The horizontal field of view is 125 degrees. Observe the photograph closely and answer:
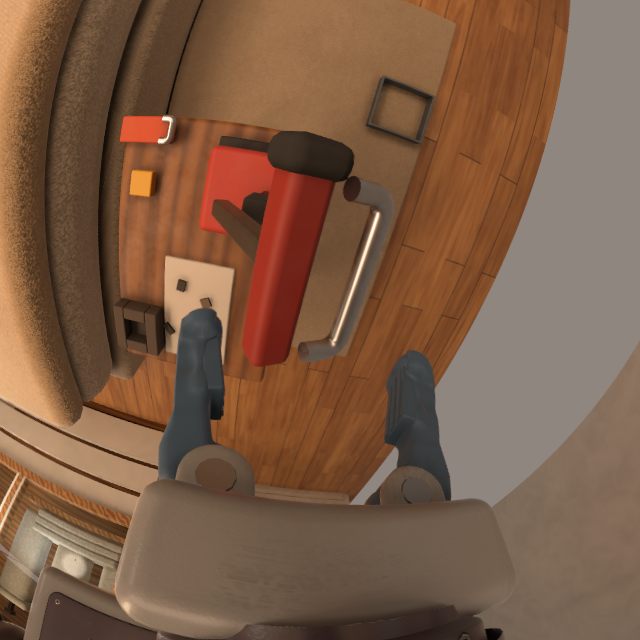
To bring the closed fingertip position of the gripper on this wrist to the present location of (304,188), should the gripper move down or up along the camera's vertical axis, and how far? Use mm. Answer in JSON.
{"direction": "up", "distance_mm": 84}

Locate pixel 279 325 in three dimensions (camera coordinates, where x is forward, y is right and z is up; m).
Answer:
(0.193, -0.027, -0.004)

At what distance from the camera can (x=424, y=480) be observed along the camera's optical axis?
0.068 meters

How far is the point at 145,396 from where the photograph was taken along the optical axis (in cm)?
183.7

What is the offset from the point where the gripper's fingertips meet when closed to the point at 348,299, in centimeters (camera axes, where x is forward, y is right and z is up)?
(8.3, 2.4, 2.7)

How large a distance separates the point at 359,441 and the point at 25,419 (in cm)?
276.2

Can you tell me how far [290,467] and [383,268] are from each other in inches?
72.56

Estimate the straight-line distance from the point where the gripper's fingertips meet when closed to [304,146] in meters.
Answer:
0.100

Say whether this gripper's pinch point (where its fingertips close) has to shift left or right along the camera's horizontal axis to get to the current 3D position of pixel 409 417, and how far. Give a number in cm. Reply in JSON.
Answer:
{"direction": "right", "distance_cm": 3.4}

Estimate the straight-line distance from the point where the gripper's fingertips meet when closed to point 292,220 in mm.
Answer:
76

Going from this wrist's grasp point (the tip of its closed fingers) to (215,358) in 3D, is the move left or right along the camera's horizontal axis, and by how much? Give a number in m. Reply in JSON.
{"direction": "left", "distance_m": 0.030}

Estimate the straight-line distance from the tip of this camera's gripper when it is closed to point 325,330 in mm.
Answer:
1448

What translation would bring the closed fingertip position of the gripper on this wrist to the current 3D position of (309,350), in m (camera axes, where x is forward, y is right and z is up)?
(0.088, -0.003, -0.009)

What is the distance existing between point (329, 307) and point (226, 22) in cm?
150.3

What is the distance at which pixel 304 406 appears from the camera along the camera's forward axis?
1.899 meters

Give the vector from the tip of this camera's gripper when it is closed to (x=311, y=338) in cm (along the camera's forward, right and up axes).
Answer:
(147.0, -4.2, -8.7)

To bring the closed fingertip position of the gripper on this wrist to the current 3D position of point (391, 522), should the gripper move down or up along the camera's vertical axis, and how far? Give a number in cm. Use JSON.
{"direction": "down", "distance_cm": 2.3}

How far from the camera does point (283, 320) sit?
7.58 inches

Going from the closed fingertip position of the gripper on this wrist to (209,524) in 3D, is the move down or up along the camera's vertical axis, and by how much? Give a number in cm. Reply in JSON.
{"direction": "down", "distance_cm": 1.8}

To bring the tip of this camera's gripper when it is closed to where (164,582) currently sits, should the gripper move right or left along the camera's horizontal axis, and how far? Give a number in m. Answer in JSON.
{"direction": "left", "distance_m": 0.017}
